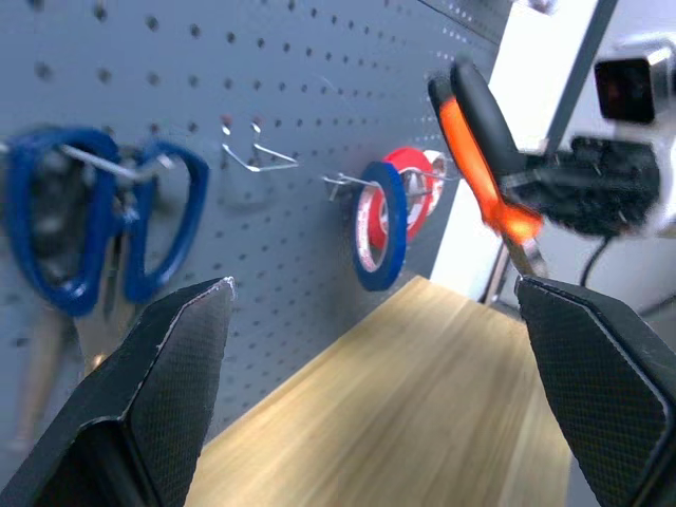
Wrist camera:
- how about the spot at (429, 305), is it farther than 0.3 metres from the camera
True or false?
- True
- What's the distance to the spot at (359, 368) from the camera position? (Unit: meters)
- 0.487 metres
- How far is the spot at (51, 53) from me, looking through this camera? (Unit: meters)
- 0.159 metres
